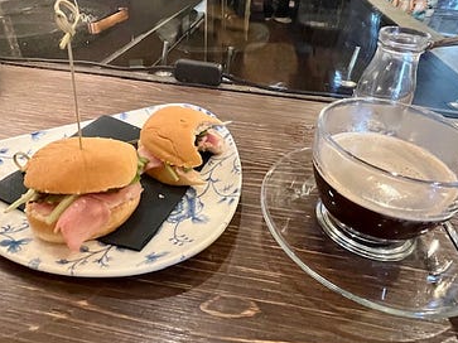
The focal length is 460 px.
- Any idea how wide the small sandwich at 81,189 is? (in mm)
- It measures about 81 millimetres.
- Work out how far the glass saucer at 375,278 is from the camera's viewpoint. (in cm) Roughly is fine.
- Roughly 25 centimetres.
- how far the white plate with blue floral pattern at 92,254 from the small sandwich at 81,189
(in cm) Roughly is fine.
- Estimated: 4 centimetres.
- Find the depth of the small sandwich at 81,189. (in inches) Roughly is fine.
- The small sandwich at 81,189 sits about 10 inches away.
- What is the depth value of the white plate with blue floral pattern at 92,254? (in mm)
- Its depth is about 253 millimetres.
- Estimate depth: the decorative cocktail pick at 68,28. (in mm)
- About 251 millimetres.
